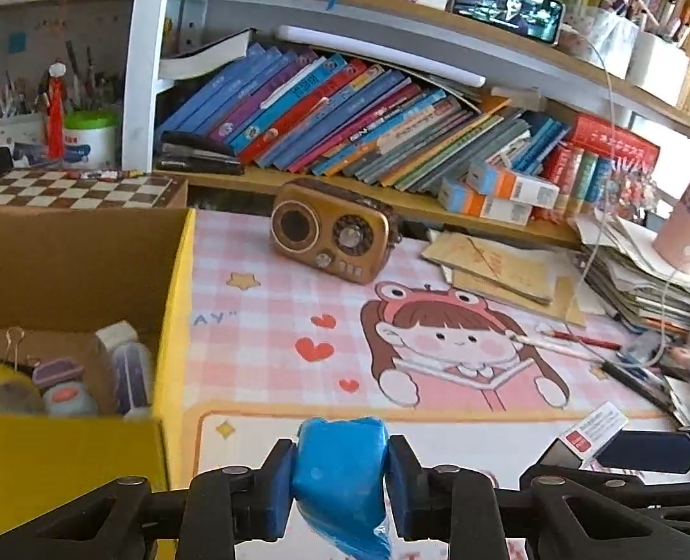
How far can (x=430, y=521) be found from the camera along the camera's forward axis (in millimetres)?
92

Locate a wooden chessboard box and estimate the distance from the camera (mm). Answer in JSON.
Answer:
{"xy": [77, 190], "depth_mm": 518}

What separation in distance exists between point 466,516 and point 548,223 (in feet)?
2.637

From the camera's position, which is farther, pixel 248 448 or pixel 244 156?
pixel 244 156

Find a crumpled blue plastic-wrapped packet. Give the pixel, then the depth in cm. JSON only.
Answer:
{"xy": [342, 487], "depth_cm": 12.1}

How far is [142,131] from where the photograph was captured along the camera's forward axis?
1.913 ft

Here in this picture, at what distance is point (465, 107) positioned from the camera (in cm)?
71.5

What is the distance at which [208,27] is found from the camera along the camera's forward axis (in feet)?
2.505

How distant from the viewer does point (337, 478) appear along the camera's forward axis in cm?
12.4

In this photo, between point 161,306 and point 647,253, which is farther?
point 647,253

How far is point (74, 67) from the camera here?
2.312 ft

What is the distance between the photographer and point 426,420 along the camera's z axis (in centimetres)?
36.4

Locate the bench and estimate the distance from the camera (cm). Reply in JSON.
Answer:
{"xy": [280, 340], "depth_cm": 41.8}

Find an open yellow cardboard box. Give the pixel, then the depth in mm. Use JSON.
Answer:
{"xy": [4, 455], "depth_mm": 153}

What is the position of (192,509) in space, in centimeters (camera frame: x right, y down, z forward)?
(-2.8, 4.2, 7.8)

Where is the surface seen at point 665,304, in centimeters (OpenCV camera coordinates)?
(45.9, 2.2, 57.8)

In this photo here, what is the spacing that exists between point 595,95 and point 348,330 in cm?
82.7

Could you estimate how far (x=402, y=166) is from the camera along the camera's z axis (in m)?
0.737

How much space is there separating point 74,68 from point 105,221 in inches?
23.51

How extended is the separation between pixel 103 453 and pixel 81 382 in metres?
0.127

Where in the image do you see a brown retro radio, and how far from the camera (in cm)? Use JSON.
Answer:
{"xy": [334, 240], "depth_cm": 52.1}

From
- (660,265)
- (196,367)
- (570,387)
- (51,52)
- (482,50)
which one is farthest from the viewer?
(51,52)
